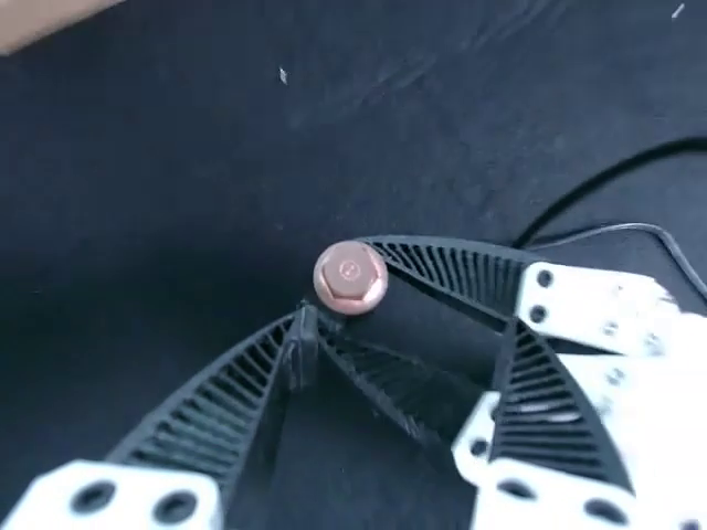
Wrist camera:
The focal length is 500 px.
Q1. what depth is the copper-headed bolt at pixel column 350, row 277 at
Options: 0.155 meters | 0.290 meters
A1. 0.155 meters

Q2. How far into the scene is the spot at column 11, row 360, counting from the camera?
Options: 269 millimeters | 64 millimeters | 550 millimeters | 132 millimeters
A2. 269 millimeters

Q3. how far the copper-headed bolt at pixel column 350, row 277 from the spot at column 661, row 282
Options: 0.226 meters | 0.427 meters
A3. 0.226 meters

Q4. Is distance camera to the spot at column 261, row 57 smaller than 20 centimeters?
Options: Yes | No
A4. No

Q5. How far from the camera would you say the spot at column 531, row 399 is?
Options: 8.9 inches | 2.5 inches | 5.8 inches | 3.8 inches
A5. 3.8 inches

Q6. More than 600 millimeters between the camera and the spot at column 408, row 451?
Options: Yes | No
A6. No

